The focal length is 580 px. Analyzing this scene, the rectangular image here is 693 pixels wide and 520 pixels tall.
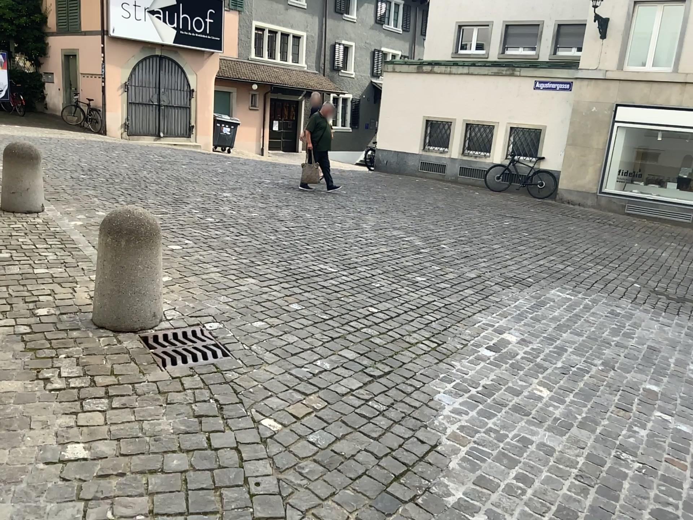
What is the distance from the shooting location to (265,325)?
3.72m

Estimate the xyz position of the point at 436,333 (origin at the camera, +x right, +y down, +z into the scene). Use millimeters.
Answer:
(671, 514, 4086)

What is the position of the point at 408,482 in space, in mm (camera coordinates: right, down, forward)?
(271, 886, 2312)

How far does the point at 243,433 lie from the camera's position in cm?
244

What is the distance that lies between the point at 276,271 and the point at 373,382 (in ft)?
6.77

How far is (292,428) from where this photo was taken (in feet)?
8.34

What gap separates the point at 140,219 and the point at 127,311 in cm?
54

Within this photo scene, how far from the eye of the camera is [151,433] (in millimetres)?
2342

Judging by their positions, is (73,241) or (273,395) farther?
(73,241)

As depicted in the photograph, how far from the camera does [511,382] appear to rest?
3.47 m

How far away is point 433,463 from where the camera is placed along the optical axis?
8.11 feet

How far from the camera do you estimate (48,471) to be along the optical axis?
205 cm

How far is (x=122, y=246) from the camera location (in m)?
3.25

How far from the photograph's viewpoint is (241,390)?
9.21 feet

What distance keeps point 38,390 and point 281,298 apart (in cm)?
198

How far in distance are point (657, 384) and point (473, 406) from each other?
5.48 feet

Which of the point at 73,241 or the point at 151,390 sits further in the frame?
the point at 73,241

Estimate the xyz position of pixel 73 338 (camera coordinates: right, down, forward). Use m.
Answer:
(-1.45, 0.42, 3.14)

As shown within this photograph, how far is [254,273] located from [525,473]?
2851 millimetres

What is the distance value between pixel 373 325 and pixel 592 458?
1690mm
